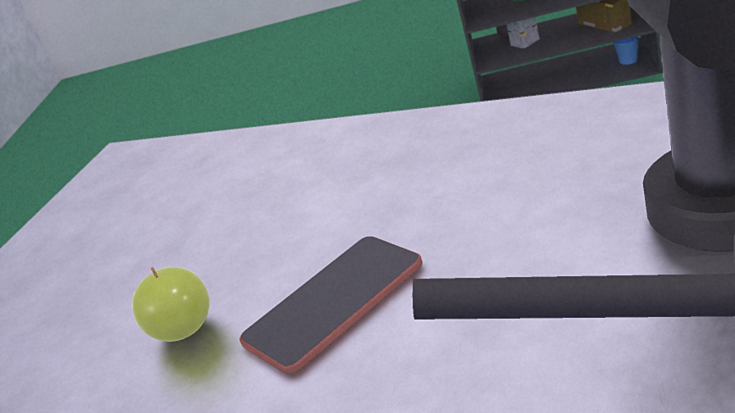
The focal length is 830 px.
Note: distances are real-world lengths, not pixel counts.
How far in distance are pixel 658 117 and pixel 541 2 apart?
1818 mm

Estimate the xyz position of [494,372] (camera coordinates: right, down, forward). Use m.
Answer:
(0.088, 0.115, 0.573)

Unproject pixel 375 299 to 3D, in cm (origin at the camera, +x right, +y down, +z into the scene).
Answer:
(0.6, 7.5, 66.9)

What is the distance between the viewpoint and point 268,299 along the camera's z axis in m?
0.72

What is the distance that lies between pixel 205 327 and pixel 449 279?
33.4 centimetres

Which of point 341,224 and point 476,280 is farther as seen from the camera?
point 341,224

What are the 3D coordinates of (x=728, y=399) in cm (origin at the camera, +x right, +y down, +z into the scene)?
(21.8, 11.7, 50.0)

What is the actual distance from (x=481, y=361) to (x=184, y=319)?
0.821ft

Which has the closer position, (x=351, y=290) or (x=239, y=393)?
(x=239, y=393)

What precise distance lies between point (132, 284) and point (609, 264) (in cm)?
45.2

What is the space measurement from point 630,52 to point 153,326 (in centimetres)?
222.5

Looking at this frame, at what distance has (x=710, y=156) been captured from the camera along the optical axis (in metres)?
0.59

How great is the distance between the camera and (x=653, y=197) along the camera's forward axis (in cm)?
63.1

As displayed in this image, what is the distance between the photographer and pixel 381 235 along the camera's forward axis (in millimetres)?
756

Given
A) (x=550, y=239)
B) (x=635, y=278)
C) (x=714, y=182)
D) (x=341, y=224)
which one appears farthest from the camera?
(x=341, y=224)

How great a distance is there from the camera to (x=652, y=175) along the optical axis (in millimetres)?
652

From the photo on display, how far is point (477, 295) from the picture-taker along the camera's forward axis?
1.417 feet

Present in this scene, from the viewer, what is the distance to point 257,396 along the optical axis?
62.2 cm

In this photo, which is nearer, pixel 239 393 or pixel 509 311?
pixel 509 311

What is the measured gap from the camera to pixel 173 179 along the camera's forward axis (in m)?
0.98

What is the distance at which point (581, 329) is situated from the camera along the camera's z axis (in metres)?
0.58

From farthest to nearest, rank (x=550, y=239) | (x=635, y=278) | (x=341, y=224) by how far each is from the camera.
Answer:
(x=341, y=224), (x=550, y=239), (x=635, y=278)

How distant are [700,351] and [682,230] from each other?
109 millimetres
